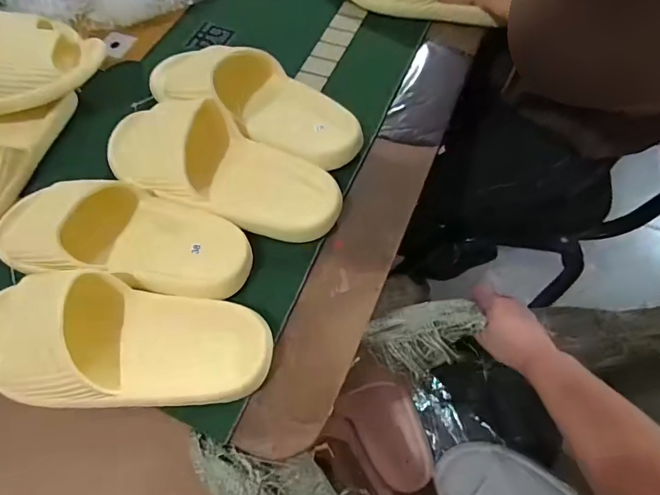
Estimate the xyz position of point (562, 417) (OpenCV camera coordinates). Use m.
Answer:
(0.228, 0.168, 0.444)

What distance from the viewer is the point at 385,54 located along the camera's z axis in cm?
55.1

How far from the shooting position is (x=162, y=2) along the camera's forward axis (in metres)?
0.549

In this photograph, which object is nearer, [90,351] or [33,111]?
[90,351]

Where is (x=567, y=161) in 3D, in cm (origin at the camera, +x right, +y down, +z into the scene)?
(34.3, -12.5, 65.5)

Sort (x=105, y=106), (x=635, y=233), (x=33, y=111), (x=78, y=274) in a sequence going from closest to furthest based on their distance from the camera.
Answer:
1. (x=78, y=274)
2. (x=33, y=111)
3. (x=105, y=106)
4. (x=635, y=233)

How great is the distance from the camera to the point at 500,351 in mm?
522

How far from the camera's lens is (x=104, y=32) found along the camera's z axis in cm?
56.2

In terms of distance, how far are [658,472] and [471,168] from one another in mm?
487

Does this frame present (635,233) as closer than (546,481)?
No

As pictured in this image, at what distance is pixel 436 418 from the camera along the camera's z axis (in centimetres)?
62.7

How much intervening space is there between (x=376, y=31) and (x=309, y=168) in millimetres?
261

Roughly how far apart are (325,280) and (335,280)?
0.010 metres

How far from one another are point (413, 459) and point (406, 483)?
3.4 centimetres

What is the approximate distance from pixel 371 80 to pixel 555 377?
391 mm

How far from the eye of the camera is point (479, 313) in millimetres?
546

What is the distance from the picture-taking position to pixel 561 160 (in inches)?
25.71

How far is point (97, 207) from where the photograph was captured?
36.7cm

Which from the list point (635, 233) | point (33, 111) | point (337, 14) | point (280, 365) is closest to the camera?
point (280, 365)

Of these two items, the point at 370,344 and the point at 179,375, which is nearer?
the point at 179,375

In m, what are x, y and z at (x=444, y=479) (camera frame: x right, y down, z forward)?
(0.154, 0.318, 0.600)

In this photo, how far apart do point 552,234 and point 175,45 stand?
644 millimetres

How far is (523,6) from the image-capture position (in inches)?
23.24
